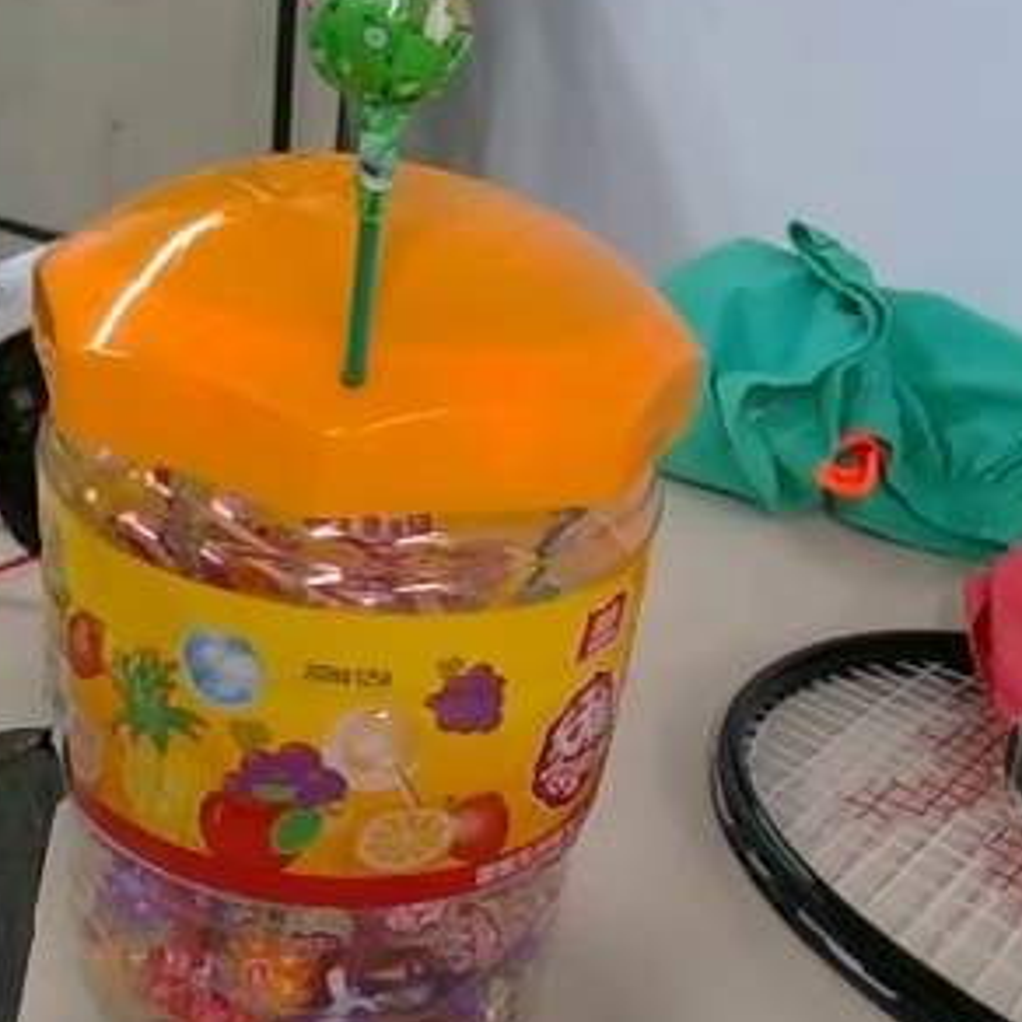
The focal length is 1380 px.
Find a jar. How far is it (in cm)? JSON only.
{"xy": [341, 726], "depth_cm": 29.0}
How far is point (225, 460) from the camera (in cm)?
26.6
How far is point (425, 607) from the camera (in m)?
0.279
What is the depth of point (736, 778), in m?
0.467
